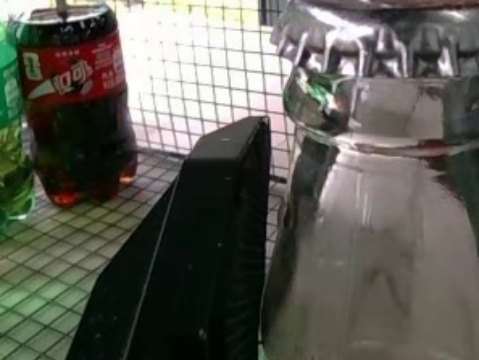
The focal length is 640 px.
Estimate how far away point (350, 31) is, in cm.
7.6
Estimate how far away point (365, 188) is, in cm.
8.1
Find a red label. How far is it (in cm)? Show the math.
Position in the image: (84, 71)
Edge pixels: (21, 79), (121, 63)
Span in the image = sqrt((121 - 21)^2 + (79 - 63)^2) = 101 px
Actual span ≈ 5.3 cm
Depth = focal length * actual span / span in the image = 640 * 5.3 / 101 = 33.6 cm
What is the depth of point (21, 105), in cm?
33.2
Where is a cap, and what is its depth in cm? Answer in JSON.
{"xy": [381, 23], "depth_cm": 7.5}
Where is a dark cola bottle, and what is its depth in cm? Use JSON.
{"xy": [66, 28], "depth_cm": 33.5}
